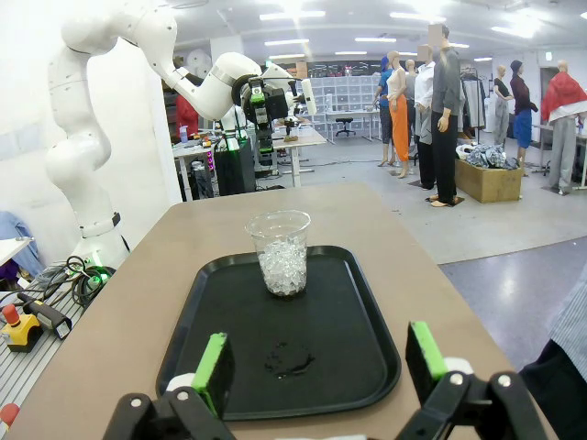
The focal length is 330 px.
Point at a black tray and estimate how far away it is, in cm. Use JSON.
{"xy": [316, 353], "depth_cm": 35.0}
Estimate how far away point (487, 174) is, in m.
3.030
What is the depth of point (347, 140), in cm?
600.1
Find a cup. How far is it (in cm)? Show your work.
Position in the image: (286, 249)
Endpoints: (278, 211), (278, 295)
Size in the image = 295 - 211 = 84 px
Real size ≈ 11.8 cm
Distance = focal length · real size / size in the image = 330 · 11.8 / 84 = 46.4 cm
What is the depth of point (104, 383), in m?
0.329
